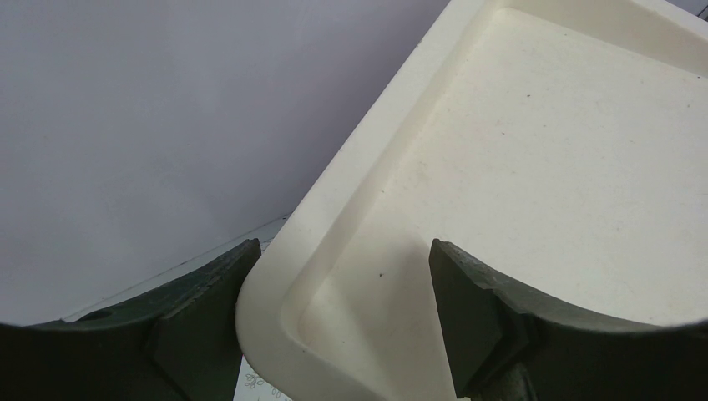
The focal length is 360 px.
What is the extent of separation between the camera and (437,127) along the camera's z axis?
18.7cm

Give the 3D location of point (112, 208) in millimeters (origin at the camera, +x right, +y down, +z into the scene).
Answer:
(-191, 3, 279)

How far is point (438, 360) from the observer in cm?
13.9

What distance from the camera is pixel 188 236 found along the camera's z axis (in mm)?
365

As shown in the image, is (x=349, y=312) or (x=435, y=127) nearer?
(x=349, y=312)

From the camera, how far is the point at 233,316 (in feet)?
0.35

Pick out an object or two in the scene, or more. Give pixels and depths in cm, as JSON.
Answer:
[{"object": "shallow rimmed top tray", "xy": [533, 167], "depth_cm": 17.9}]

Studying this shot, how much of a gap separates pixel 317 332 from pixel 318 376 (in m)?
0.04

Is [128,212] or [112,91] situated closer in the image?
[112,91]

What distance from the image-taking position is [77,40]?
17.3 centimetres

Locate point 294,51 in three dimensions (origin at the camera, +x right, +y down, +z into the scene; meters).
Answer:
(-0.042, -0.104, 0.244)

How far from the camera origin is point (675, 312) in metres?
0.15

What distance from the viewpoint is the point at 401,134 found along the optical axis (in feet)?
0.51

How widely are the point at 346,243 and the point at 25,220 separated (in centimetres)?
24.3

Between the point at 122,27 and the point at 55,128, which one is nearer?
the point at 122,27

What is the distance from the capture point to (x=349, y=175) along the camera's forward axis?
0.442ft

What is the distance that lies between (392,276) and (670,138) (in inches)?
6.70
